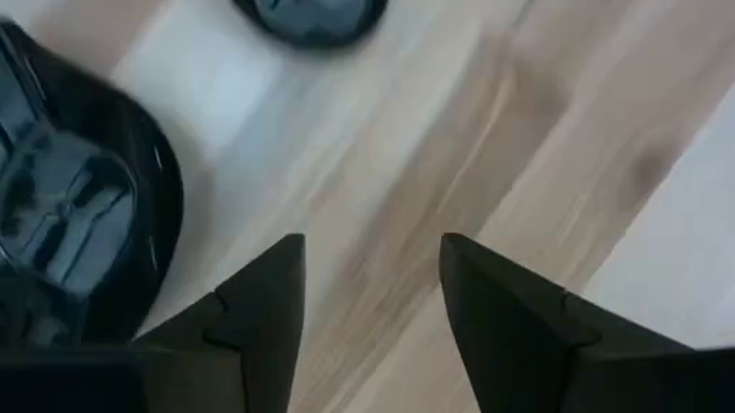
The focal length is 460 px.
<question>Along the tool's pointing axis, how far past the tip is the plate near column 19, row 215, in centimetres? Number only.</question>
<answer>3.1</answer>
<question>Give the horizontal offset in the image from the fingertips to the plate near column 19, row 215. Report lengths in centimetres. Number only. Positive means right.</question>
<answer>-10.7</answer>
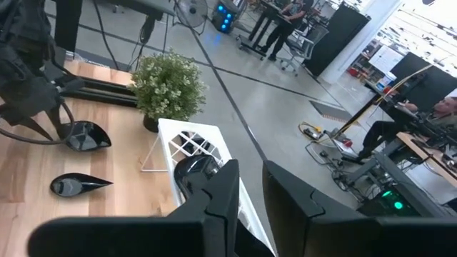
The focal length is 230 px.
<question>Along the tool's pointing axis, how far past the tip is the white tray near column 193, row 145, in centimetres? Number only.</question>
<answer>31.8</answer>
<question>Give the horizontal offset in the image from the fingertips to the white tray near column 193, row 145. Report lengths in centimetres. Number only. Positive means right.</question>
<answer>-8.1</answer>
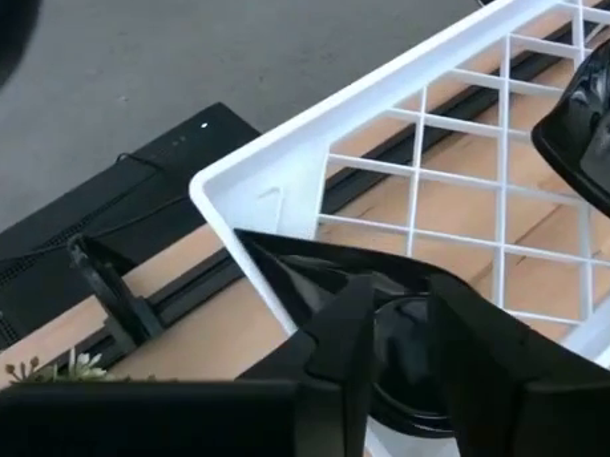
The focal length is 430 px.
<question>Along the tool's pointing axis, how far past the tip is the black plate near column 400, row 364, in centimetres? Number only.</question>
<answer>0.7</answer>
